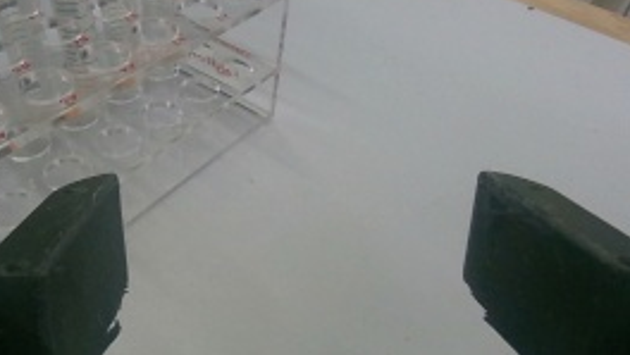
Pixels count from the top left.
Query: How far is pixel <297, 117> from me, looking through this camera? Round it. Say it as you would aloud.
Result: Twenty-eight centimetres
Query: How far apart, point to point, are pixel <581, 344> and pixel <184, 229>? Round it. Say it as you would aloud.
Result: Sixteen centimetres
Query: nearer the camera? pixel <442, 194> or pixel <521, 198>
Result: Pixel <521, 198>
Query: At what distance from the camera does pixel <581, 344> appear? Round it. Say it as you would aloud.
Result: Eight centimetres
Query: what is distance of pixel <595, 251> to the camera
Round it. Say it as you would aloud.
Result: Eight centimetres
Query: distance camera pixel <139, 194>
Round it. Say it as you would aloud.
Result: Twenty-two centimetres
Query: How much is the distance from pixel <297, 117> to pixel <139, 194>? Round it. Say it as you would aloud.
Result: Ten centimetres
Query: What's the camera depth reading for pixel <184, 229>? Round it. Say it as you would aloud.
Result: Twenty-one centimetres
